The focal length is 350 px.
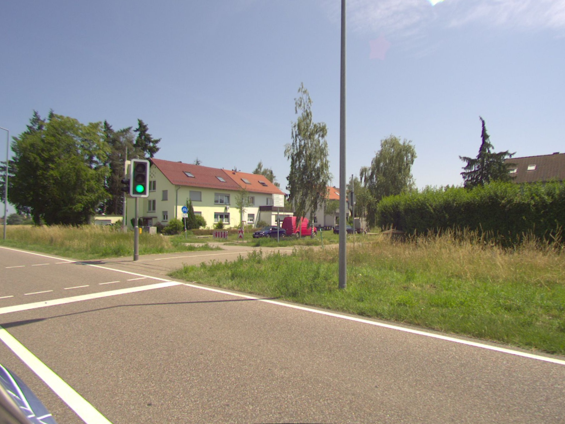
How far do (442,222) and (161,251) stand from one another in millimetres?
13500

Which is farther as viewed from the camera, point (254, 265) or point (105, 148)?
point (105, 148)

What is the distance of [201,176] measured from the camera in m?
52.5

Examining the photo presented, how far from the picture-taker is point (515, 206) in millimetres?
15093

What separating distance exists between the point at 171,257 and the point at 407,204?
1390cm

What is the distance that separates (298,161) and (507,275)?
1973cm

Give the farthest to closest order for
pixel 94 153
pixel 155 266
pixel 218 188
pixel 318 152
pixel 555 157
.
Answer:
pixel 94 153, pixel 218 188, pixel 555 157, pixel 318 152, pixel 155 266

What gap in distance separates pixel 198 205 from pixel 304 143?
25706mm

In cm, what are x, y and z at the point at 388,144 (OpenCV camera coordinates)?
(1309, -806, 4273)

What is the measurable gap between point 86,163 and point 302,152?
49.0 meters

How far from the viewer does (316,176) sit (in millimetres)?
26174

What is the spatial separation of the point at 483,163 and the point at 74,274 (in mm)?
37810

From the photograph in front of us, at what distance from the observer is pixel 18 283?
9180 mm

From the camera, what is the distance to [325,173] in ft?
84.4

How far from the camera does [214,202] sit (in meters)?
51.5

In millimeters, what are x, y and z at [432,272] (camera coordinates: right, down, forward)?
(3764, 1472, 8711)

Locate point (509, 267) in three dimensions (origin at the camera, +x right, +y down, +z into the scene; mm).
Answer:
(5131, 1212, 7778)

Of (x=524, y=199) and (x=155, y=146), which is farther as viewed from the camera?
(x=155, y=146)

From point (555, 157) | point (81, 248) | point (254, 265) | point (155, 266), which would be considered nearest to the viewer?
point (254, 265)

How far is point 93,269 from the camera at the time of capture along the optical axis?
456 inches

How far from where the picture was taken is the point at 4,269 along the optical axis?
12271 mm

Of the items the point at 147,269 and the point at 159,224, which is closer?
the point at 147,269

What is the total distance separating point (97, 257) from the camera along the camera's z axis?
1508 centimetres
